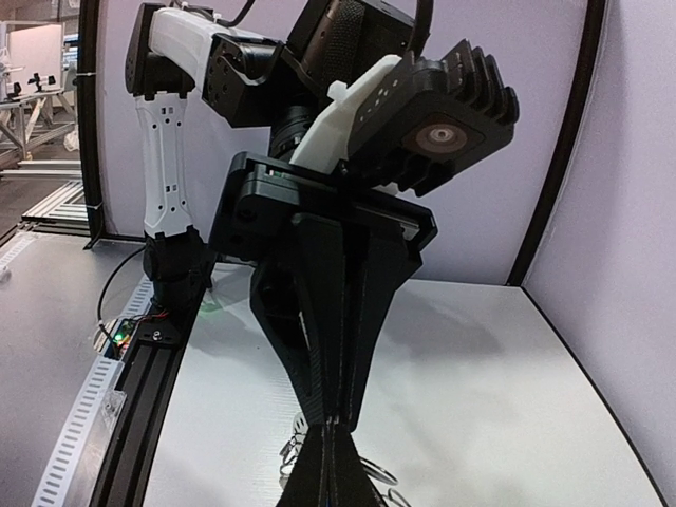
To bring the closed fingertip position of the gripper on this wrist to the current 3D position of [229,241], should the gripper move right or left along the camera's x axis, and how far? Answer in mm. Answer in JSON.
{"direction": "left", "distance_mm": 45}

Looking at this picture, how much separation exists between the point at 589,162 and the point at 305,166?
0.758 metres

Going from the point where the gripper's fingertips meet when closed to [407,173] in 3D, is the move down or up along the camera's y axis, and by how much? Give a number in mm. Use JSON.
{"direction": "up", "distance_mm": 79}

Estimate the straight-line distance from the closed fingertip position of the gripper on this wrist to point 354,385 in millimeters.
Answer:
32

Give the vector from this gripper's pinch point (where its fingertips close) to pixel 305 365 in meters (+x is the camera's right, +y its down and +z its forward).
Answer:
(-0.010, -0.006, 0.051)

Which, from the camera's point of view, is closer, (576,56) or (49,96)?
(576,56)

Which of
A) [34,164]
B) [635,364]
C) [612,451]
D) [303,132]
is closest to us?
[303,132]

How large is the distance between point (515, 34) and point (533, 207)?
40.2cm

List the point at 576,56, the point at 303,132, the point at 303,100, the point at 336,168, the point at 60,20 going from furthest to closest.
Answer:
the point at 60,20 → the point at 576,56 → the point at 303,100 → the point at 303,132 → the point at 336,168

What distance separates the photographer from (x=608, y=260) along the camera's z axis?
0.561m

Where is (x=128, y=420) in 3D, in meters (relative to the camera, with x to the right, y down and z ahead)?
(-0.246, 0.204, 0.365)

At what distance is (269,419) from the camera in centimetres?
41.6

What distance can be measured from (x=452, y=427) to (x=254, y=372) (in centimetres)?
28.6

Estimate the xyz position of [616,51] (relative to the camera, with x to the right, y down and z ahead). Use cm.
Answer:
(59.9, -42.3, 50.3)

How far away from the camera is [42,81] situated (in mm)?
3197

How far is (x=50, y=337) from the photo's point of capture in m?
0.438

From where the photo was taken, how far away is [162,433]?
36.4 cm

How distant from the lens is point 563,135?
0.671 m

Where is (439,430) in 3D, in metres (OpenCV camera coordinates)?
(0.149, 0.236, 0.431)

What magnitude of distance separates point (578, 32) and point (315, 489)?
914 mm

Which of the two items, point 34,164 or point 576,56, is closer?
point 576,56

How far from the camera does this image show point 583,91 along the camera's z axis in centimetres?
61.0

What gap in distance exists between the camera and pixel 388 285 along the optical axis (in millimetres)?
142

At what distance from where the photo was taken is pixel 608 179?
0.569 metres

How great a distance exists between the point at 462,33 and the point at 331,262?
65.5 centimetres

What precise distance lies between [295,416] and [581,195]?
718 millimetres

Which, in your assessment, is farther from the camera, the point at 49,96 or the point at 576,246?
the point at 49,96
